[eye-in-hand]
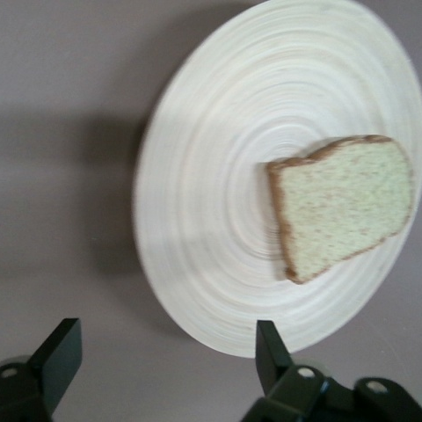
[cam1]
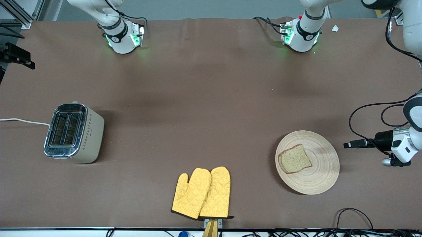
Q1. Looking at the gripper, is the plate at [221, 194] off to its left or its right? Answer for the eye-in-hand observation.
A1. Right.

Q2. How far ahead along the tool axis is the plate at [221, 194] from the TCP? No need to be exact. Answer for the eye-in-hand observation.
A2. 5 in.

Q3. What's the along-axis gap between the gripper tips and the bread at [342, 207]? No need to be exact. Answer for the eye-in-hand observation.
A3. 6 in.

